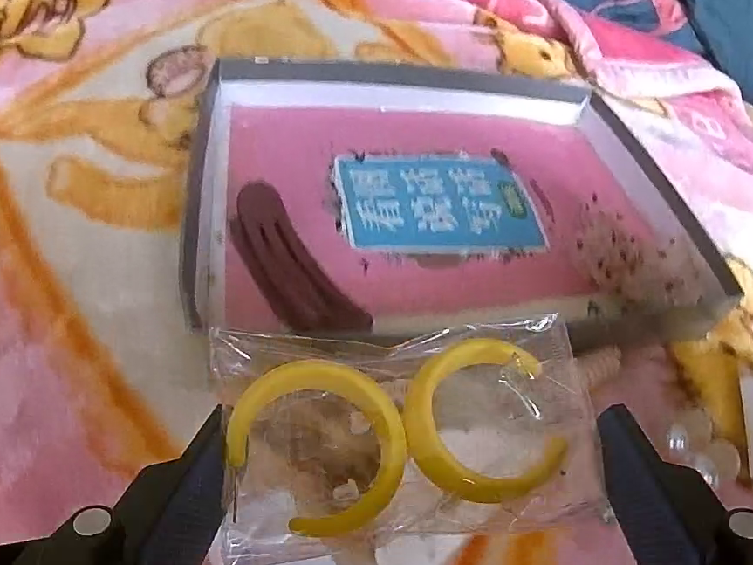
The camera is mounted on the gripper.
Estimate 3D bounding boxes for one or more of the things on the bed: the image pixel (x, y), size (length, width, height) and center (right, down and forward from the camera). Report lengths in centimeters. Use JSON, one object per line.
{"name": "pink box", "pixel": [266, 247], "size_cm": [31.7, 24.0, 3.9], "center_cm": [5.3, -6.4, 31.3]}

